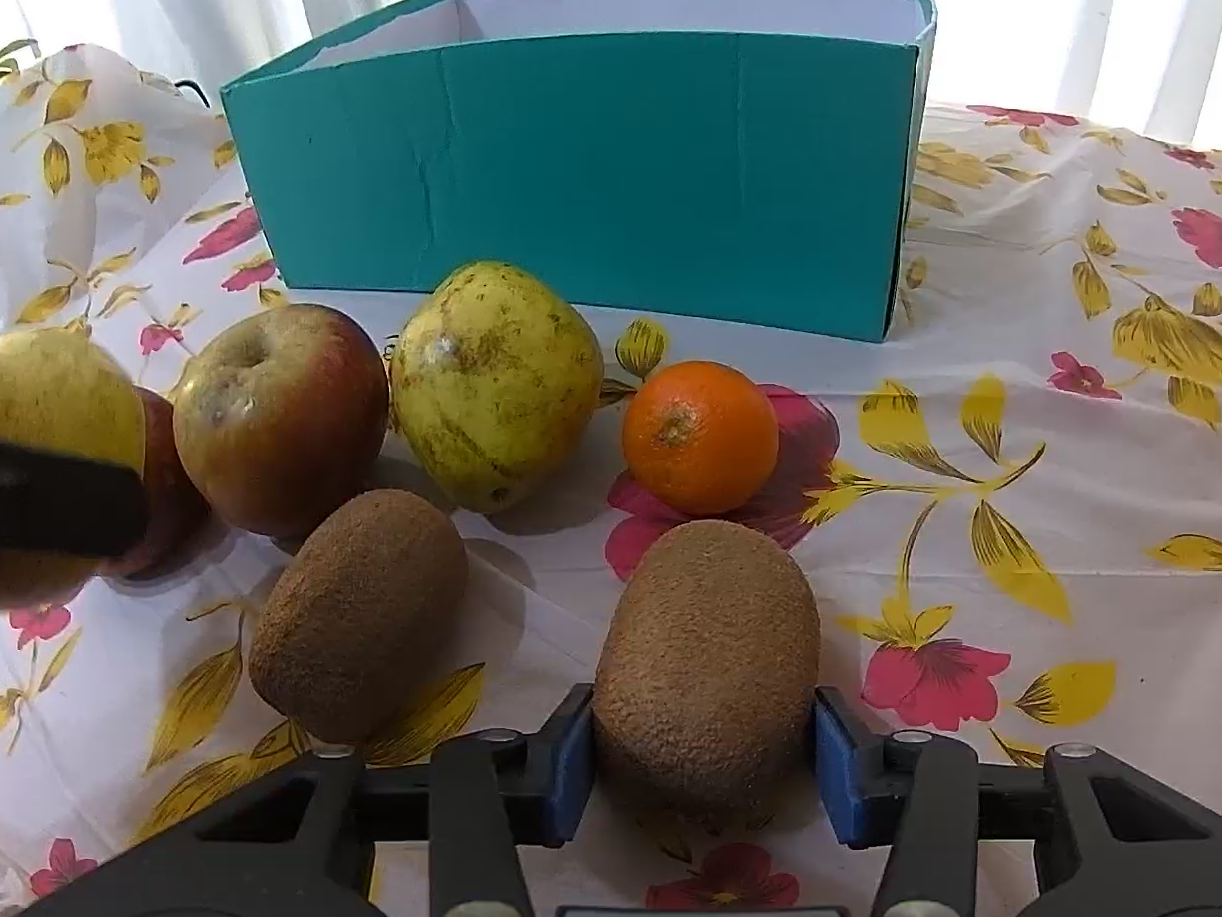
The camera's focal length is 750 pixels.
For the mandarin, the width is 1.6 inches.
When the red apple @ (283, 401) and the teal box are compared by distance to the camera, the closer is the red apple.
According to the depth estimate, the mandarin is 7.1 inches from the camera.
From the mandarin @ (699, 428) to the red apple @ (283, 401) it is 4.3 inches.
